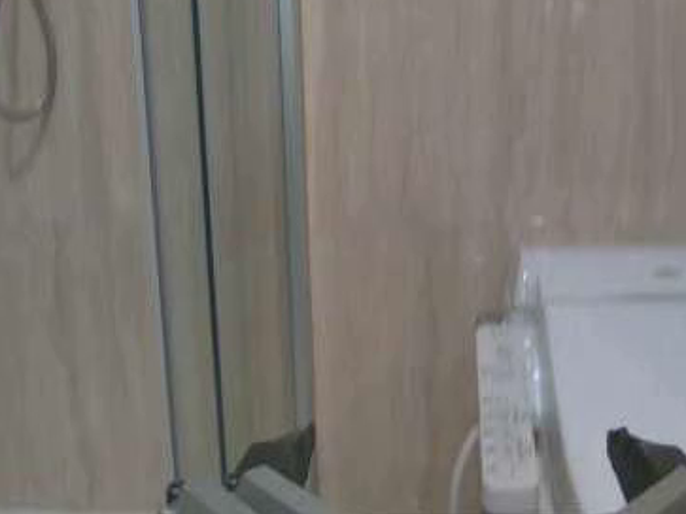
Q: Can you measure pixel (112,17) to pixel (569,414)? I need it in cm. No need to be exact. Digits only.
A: 92
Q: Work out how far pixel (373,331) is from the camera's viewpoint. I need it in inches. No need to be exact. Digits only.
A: 46
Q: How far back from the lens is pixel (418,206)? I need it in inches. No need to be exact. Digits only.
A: 44
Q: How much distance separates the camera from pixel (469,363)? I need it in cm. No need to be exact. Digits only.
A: 114
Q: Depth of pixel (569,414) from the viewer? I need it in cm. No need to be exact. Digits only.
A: 68
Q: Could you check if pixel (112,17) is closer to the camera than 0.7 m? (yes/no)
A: no
